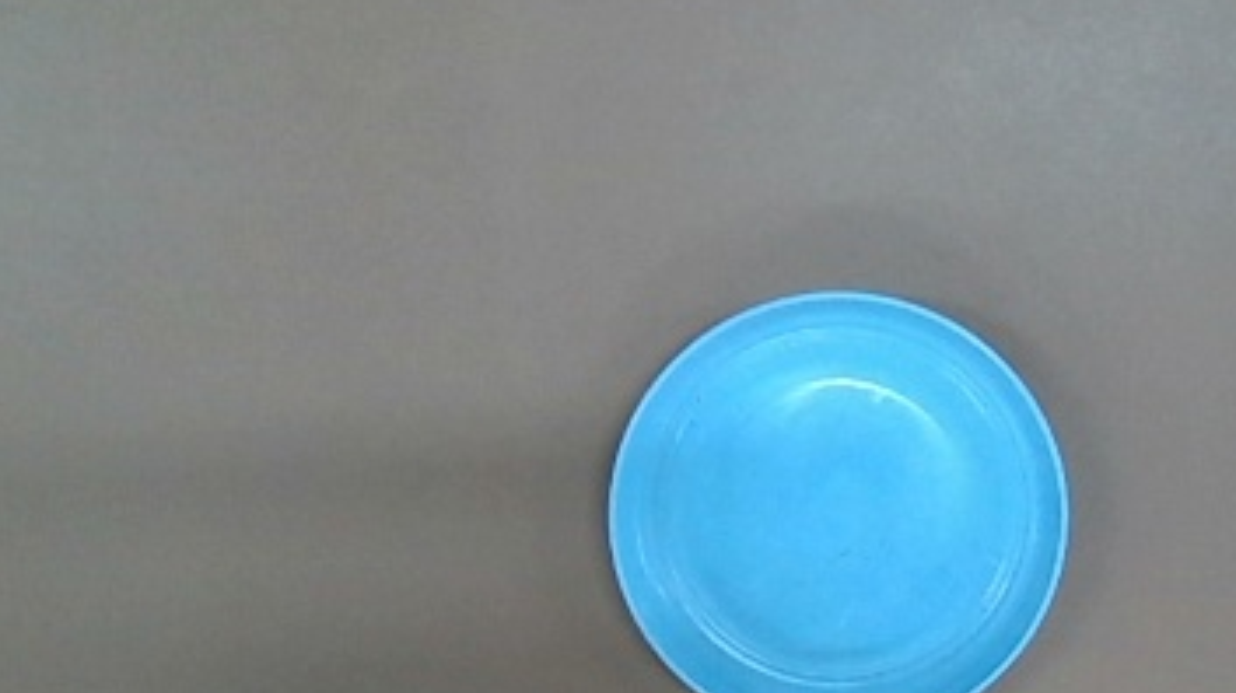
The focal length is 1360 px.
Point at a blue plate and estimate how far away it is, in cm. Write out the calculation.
Pixel: (838, 495)
Edge pixels: (610, 516), (1066, 516)
Apparent span = 1066 - 610 = 456 px
Actual span ~ 19.7 cm
Depth = focal length * actual span / apparent span = 1360 * 19.7 / 456 = 58.8 cm
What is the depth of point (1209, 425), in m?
0.597
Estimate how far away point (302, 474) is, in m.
0.607
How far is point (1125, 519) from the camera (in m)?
0.606
